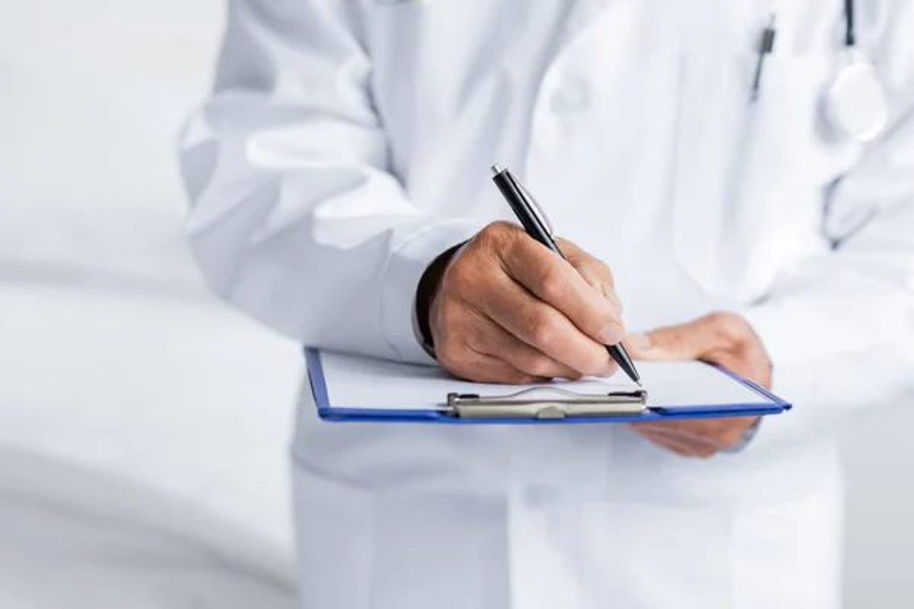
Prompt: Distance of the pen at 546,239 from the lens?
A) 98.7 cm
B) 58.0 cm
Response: A)

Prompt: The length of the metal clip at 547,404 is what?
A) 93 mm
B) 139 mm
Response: A)

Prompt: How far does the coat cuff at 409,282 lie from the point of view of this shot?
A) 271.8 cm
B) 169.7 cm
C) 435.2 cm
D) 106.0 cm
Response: D)

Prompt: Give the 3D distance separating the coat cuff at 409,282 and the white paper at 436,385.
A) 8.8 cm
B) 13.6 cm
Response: A)

